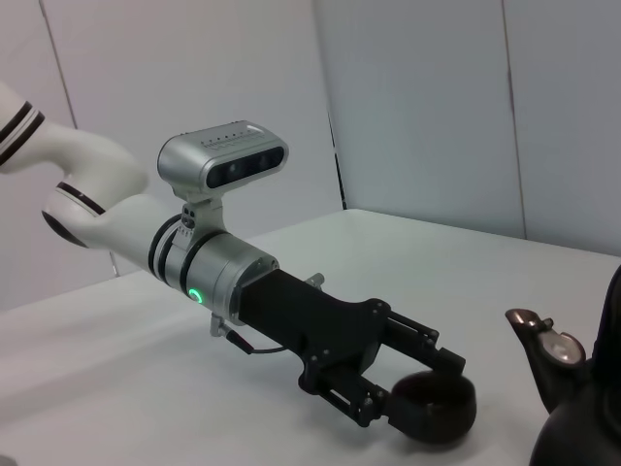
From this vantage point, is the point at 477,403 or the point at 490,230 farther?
the point at 490,230

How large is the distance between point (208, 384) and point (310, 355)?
16.2 cm

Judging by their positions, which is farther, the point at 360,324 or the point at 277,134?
the point at 277,134

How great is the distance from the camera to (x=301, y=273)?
2.430 ft

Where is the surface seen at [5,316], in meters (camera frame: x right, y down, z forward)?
(-0.408, 0.107, 0.776)

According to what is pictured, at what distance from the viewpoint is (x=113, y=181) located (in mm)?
471

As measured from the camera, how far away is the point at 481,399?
40.7 cm

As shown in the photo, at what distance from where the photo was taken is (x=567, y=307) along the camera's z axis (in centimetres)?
52.3

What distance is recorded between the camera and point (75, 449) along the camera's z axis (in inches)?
16.99

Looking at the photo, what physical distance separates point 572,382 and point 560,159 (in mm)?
425

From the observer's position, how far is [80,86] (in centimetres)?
79.7

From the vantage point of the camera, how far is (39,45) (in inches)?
30.15

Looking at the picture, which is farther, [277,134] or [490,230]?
[277,134]

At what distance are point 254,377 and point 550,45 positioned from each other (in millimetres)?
444

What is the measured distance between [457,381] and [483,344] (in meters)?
0.120

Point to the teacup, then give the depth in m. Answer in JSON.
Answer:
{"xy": [436, 408], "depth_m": 0.353}

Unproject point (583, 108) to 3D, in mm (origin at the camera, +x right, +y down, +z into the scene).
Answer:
(269, -128, 600)

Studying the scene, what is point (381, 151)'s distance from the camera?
0.910 meters
